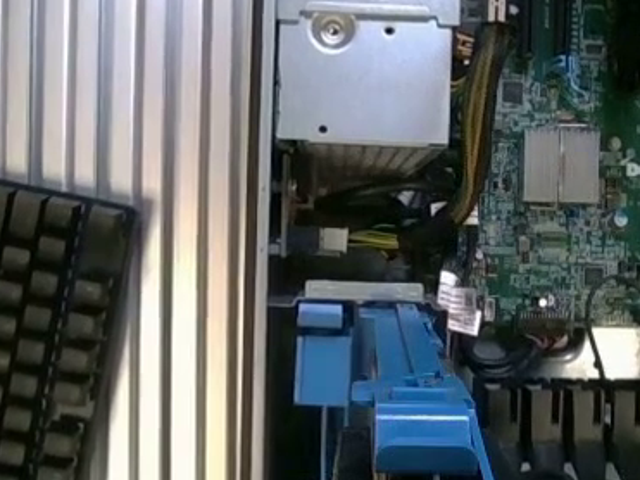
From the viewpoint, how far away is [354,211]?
1.138 feet

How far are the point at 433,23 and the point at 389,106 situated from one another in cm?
3.4

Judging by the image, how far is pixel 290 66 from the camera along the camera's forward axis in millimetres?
246

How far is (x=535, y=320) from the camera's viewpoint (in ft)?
1.27

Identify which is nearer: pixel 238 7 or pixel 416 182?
pixel 416 182

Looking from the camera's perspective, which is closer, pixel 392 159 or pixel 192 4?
pixel 392 159

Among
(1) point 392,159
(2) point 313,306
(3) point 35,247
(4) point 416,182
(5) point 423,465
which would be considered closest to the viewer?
(5) point 423,465

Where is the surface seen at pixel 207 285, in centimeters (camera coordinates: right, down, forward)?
(-6.8, 2.8, 42.2)

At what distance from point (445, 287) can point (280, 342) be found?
10.3 centimetres

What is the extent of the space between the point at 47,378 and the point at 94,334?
0.127ft

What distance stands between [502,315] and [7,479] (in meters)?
0.29

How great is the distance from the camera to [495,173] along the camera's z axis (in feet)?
1.28

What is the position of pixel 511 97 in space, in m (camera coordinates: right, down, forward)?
(0.112, -0.083, 0.389)

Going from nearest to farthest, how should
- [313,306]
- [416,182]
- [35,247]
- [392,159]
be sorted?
[313,306] → [392,159] → [416,182] → [35,247]

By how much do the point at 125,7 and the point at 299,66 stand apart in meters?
0.22

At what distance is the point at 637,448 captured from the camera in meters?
0.32

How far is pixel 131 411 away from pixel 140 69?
20.9cm

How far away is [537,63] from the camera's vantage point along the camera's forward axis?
1.279 feet

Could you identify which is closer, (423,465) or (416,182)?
(423,465)

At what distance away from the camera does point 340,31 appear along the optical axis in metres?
0.25

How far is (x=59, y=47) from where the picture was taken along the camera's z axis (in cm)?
42.1

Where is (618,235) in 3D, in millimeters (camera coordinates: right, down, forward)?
(177, -3, 390)

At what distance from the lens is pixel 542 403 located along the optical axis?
0.32m
